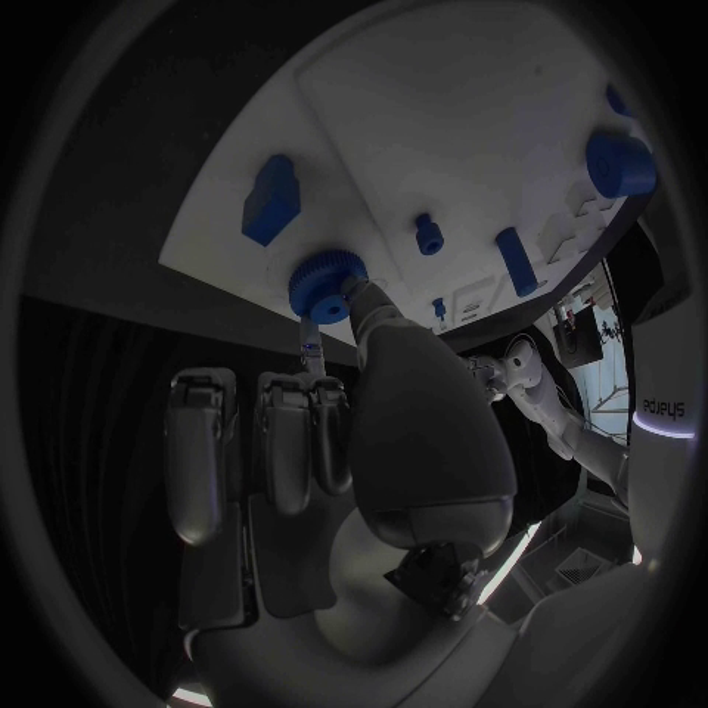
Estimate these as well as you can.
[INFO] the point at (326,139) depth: 6.1 cm
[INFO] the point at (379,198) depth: 7.8 cm
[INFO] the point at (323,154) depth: 6.7 cm
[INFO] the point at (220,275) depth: 11.4 cm
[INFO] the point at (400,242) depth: 10.6 cm
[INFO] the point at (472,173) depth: 6.6 cm
